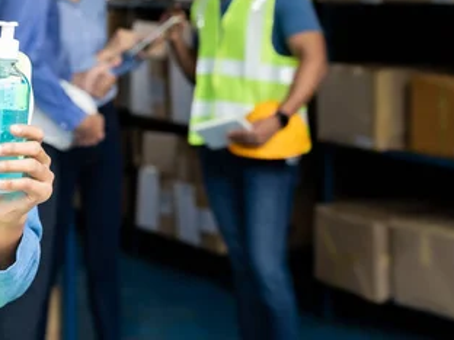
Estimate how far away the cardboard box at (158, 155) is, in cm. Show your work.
Edges: (162, 132), (162, 174)
Actual size: about 21.0 cm
Size in pixels = 174 - 132 = 42 px
Focal length: about 1160 px
Depth = focal length * actual size / size in pixels = 1160 * 21.0 / 42 = 580.0 cm
